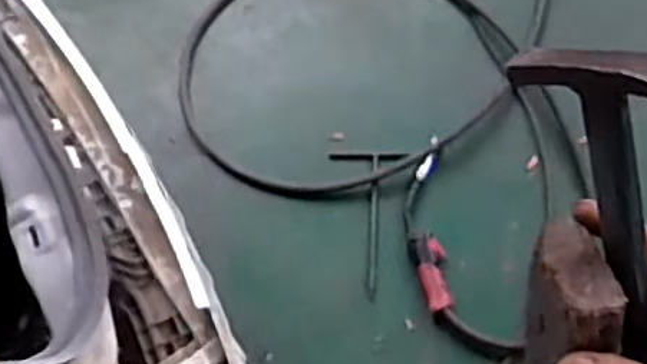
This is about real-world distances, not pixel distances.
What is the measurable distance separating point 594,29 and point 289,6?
65.0cm

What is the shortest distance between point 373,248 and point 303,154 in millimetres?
243

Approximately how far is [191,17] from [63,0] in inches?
11.68

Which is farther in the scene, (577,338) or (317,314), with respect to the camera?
(317,314)

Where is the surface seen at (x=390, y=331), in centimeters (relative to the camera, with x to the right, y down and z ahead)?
(12.2, 27.0, 155.6)

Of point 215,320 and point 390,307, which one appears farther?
point 390,307

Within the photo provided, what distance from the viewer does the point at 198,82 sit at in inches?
71.25

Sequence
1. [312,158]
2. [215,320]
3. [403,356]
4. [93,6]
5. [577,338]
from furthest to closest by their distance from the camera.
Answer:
[93,6] > [312,158] > [403,356] > [215,320] > [577,338]

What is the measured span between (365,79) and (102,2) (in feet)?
2.053

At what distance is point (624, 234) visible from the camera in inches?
16.16

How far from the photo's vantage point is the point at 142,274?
1298 mm

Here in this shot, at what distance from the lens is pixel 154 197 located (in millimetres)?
1170

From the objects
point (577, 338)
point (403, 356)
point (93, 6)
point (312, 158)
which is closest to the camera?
point (577, 338)

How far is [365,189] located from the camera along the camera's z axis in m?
1.705

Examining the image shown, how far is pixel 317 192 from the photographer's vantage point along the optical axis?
1.726m

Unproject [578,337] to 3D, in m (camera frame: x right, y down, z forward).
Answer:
(0.119, 0.072, 0.396)

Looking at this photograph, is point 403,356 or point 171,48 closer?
point 403,356

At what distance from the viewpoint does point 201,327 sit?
42.83 inches

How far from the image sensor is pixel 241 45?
1.901m

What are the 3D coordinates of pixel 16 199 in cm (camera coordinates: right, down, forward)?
(-33.4, 2.0, 97.1)

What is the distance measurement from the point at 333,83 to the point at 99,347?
104.2cm

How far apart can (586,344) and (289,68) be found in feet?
4.973

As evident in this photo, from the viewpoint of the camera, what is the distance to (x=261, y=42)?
1901 mm
